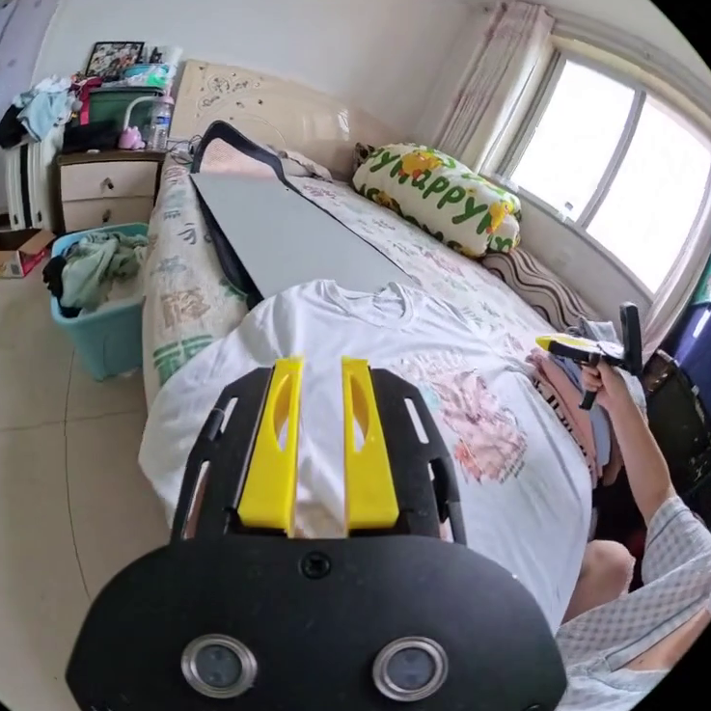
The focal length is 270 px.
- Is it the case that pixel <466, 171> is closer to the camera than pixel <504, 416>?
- No.
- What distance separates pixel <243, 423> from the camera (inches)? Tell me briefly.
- About 3.2 inches.
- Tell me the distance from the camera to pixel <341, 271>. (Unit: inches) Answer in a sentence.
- It's 23.7 inches away.
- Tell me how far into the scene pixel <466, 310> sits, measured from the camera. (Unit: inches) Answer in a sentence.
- Its depth is about 31.4 inches.
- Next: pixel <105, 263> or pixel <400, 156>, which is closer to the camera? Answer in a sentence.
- Pixel <105, 263> sits closer.
